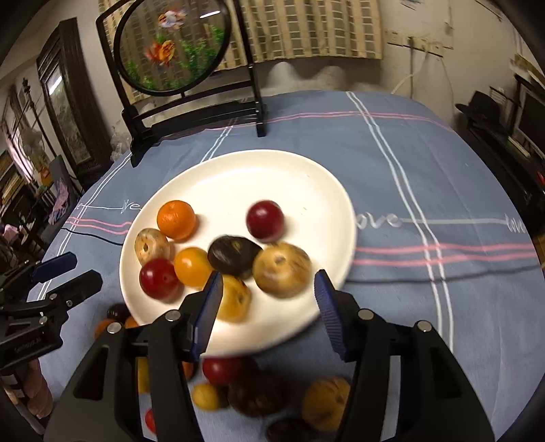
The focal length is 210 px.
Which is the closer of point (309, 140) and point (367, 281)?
point (367, 281)

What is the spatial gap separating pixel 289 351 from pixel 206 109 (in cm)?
48.7

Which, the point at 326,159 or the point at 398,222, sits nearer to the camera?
the point at 398,222

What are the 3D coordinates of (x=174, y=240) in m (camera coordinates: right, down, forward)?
(-0.114, 0.022, 0.231)

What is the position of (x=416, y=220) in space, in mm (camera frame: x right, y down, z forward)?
(157, -1, 184)

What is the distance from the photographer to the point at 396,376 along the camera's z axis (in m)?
0.10

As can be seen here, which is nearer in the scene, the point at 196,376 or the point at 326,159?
the point at 196,376

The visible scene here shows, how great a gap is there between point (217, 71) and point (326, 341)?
3.396 feet

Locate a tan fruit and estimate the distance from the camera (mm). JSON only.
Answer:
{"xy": [282, 269], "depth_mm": 150}

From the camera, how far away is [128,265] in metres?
0.19

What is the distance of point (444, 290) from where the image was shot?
0.13 meters

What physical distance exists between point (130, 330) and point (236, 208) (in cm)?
19.2

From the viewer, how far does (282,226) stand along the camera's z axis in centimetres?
19.4

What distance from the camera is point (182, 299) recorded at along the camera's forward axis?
179mm

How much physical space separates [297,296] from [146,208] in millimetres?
219

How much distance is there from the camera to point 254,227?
7.50 inches

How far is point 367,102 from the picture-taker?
0.40m

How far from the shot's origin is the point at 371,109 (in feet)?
1.21
